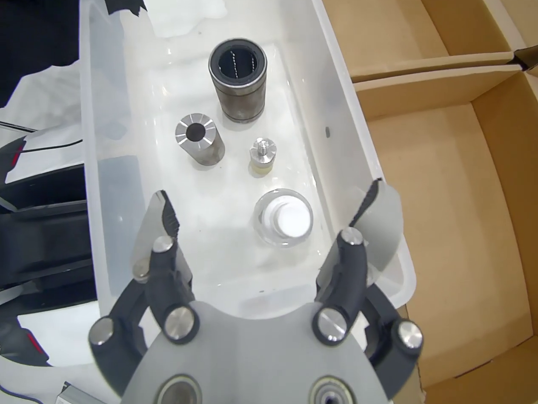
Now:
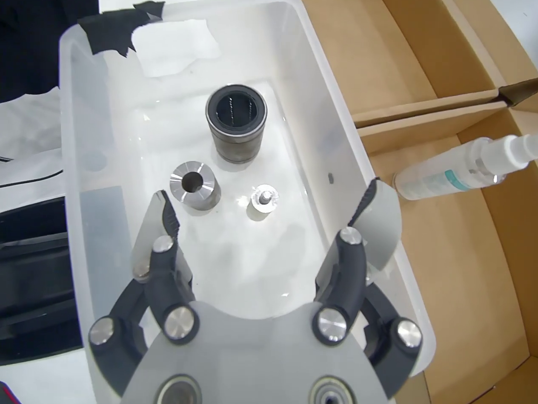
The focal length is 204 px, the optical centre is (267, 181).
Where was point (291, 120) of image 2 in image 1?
[296, 82]
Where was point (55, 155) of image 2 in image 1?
[77, 124]
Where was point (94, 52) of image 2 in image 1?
[110, 12]
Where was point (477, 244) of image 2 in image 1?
[482, 214]
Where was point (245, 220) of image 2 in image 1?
[247, 176]
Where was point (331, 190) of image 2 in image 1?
[328, 145]
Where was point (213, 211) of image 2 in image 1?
[217, 167]
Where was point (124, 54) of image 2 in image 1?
[137, 13]
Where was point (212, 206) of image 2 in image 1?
[216, 161]
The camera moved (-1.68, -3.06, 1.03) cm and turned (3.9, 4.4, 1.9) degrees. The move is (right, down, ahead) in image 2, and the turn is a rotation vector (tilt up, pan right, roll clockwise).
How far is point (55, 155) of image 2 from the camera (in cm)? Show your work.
In image 1: (77, 124)
Lens distortion: too large to triangulate
Depth ≈ 44.4 cm
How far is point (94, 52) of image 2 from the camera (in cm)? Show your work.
In image 1: (110, 12)
Lens distortion: too large to triangulate
Depth ≈ 16.2 cm
